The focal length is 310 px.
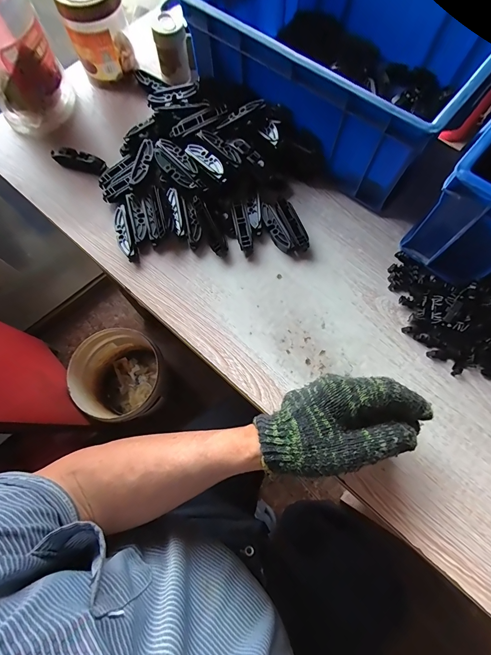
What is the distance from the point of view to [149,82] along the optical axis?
488mm

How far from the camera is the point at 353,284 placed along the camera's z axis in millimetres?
397

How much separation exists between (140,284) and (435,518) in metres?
0.414

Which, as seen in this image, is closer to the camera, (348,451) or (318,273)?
(348,451)

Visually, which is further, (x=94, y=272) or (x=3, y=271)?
(x=94, y=272)

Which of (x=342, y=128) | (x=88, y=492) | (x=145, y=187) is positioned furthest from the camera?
(x=145, y=187)

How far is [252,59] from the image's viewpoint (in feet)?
1.236

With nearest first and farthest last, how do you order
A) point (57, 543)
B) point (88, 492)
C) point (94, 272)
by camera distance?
1. point (57, 543)
2. point (88, 492)
3. point (94, 272)

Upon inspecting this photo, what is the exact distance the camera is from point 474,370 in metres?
0.361

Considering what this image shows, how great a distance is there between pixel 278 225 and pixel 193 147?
14.9cm

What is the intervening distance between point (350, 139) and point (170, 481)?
424mm

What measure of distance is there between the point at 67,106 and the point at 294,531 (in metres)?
1.009

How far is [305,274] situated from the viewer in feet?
1.322

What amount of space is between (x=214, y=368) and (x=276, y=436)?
118 millimetres

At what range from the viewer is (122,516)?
31.5 centimetres

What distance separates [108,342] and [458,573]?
0.924 metres

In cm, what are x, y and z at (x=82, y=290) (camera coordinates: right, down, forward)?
(-59.2, -13.5, 112.1)

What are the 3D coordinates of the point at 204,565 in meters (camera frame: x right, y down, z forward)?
(-0.044, 0.252, 0.324)

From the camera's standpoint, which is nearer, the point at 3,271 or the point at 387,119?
the point at 387,119

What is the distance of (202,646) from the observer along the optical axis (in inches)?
9.74

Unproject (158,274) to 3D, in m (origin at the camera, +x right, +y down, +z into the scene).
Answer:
(-0.113, -0.068, 0.404)

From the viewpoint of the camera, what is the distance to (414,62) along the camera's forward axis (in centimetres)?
48.1

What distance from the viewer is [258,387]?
1.170 feet
